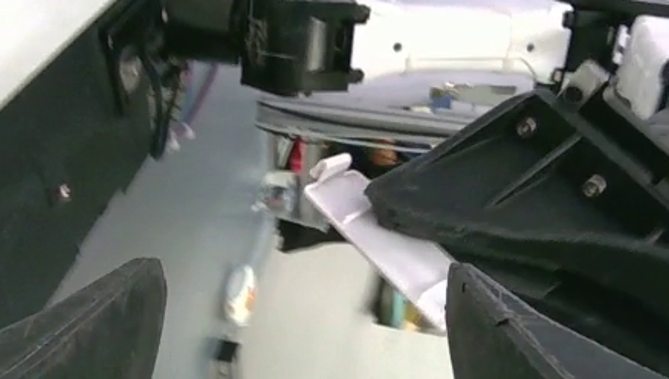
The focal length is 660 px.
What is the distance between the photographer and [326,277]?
2.961 m

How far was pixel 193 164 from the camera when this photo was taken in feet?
2.131

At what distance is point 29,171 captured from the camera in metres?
0.369

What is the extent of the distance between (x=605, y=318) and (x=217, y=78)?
542 millimetres

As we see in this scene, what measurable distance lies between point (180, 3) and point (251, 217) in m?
0.480

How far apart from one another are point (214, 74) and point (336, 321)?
2240mm

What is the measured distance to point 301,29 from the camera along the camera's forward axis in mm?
462

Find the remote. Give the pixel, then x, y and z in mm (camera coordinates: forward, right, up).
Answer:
(399,252), at (188, 18, -18)

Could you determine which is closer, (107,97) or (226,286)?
(107,97)

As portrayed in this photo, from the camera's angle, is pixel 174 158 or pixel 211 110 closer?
pixel 174 158

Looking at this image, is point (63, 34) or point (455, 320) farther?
point (63, 34)

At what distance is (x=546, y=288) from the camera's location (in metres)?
0.208

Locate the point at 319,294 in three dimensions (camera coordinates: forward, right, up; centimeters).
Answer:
(289.1, -6.5, -45.7)

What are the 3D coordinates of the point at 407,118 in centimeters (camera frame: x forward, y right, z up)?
(79.9, 8.7, 8.5)

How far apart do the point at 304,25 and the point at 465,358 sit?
1.208ft

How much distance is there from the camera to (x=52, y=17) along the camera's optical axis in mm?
372

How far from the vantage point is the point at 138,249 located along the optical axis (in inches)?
21.39

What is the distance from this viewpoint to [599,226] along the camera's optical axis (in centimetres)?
20.7
